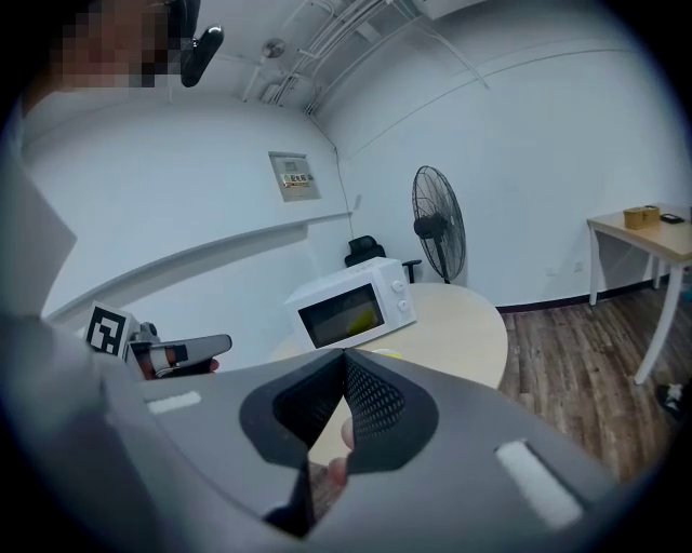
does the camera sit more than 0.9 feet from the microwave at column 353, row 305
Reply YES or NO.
YES
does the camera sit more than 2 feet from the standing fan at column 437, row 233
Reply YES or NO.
YES
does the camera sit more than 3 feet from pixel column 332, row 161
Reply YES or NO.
YES
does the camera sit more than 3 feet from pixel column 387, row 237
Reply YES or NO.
YES
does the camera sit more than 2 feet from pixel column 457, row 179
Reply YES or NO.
YES
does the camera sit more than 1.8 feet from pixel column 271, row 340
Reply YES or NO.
YES
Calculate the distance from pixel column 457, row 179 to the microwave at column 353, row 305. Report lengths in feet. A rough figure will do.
5 feet
